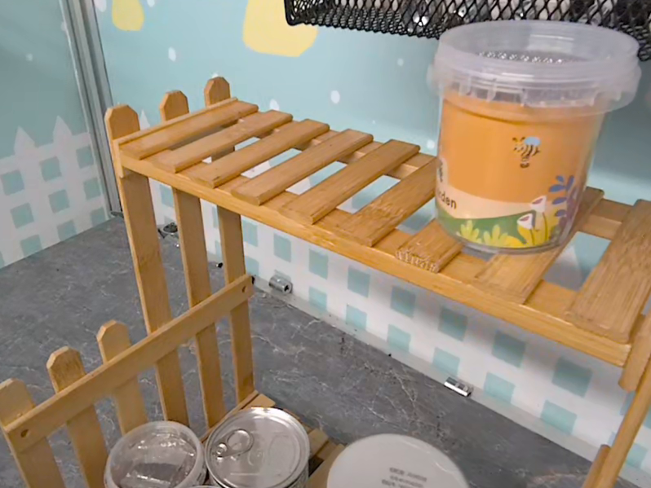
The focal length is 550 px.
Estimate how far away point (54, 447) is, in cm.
51.3
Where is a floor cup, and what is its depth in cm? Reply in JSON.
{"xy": [531, 80], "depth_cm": 17.3}
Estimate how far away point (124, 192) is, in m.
0.340
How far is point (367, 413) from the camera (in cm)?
53.6
